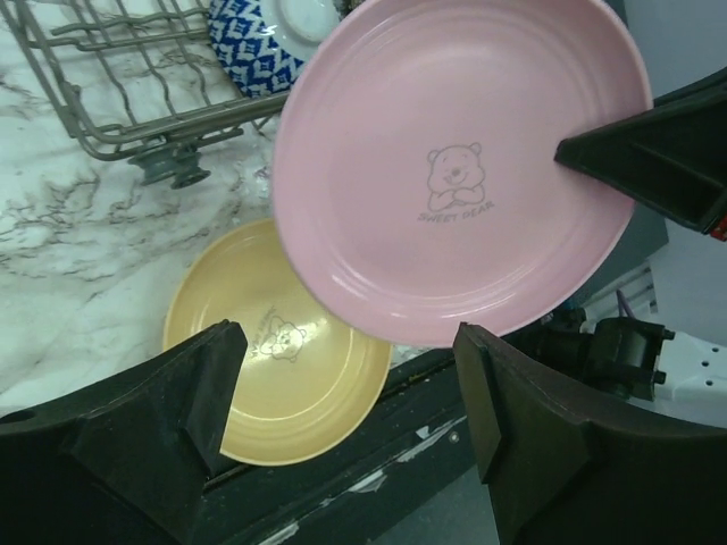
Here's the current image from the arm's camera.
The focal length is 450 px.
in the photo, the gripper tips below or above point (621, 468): above
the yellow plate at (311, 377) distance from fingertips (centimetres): 26
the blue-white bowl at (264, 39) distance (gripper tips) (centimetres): 27
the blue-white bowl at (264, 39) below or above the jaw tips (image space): above
